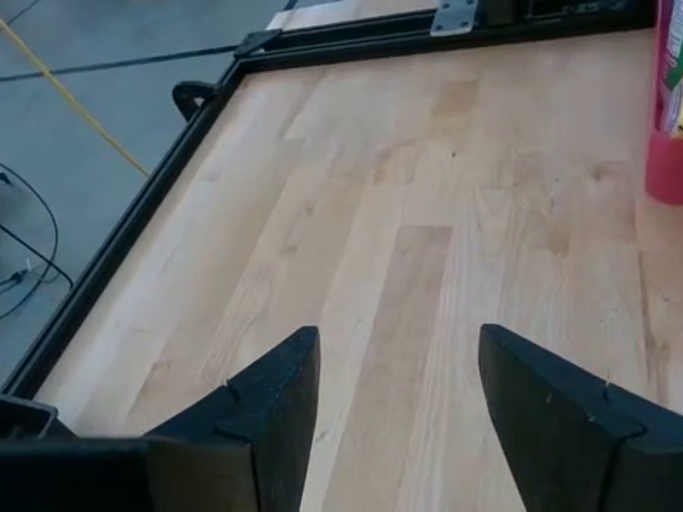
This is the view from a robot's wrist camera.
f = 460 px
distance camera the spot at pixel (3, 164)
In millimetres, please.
2717

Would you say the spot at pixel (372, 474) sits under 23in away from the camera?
yes

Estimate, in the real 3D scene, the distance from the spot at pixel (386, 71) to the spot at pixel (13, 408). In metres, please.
0.515

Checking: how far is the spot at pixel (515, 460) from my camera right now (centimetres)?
8.6

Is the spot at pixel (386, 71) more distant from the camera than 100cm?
no

